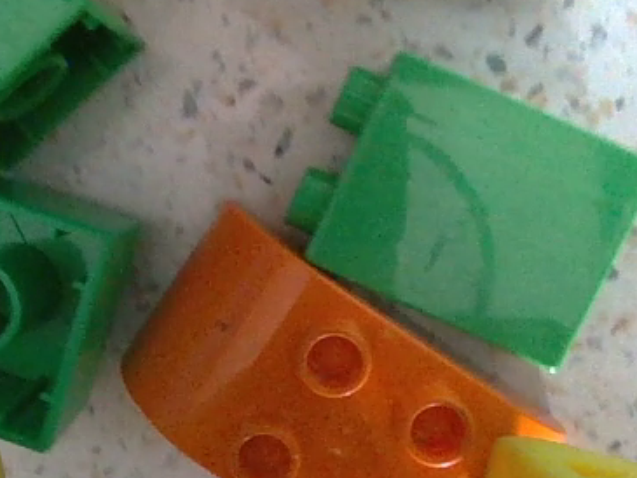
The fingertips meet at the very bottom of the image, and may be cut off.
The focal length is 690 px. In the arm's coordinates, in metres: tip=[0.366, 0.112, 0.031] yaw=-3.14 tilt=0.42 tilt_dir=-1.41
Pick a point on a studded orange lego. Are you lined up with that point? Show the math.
Studded orange lego: at (285, 384)
Going straight down, the gripper lands at: (244, 471)
Gap right in the picture ≈ 0.006 m
Gap up in the picture ≈ 0.012 m
Picture right, in the arm's axes = (cos(yaw), sin(yaw)) = (cos(-3.14), sin(-3.14)) = (-1.000, -0.002)
Picture up, in the arm's axes = (-sin(yaw), cos(yaw)) = (0.002, -1.000)
Move = gap right * picture right + gap up * picture up = 0.006 * (-1.000, -0.002) + 0.012 * (0.002, -1.000) = (-0.006, -0.012) m
Target = tip + move = (0.366, 0.112) + (-0.006, -0.012) = (0.360, 0.100) m
Distance to move = sqrt((-0.006)^2 + (-0.012)^2) = 0.013 m
Lined up (within 0.02 m)? 0.013 < 0.02, so yes
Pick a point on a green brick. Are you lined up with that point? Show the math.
Green brick: at (482, 211)
Going straight down, the gripper lands at: (244, 471)
Gap right in the picture ≈ 0.032 m
Gap up in the picture ≈ 0.035 m
Picture right, in the arm's axes = (cos(yaw), sin(yaw)) = (cos(-3.14), sin(-3.14)) = (-1.000, -0.002)
Picture up, in the arm's axes = (-sin(yaw), cos(yaw)) = (0.002, -1.000)
Move = gap right * picture right + gap up * picture up = 0.032 * (-1.000, -0.002) + 0.035 * (0.002, -1.000) = (-0.032, -0.035) m
Target = tip + move = (0.366, 0.112) + (-0.032, -0.035) = (0.334, 0.077) m
Distance to move = sqrt((-0.032)^2 + (-0.035)^2) = 0.047 m
Lined up (within 0.02 m)? 0.047 >= 0.02, so no
